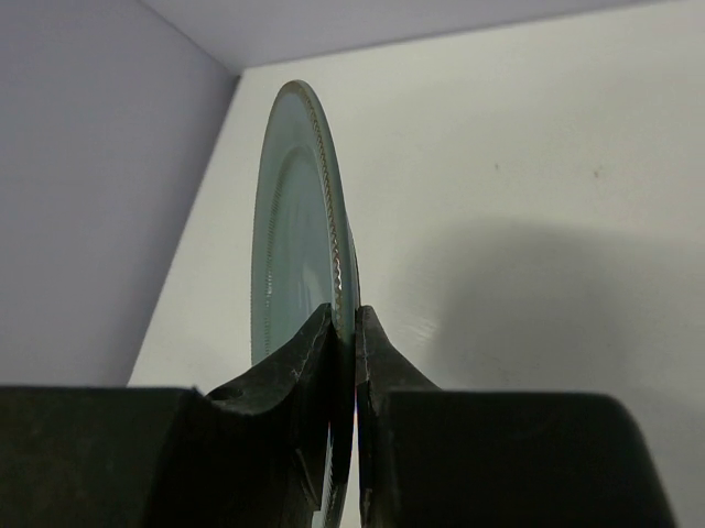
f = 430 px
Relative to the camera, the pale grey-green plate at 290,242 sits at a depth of 24.2 cm.
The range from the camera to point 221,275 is 59.3 cm.
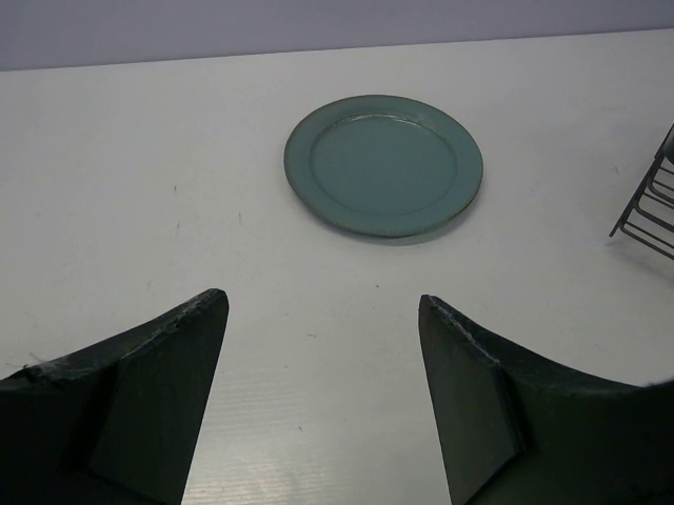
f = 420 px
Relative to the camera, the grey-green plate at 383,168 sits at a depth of 46.2 cm.
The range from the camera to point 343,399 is 32.7 cm.
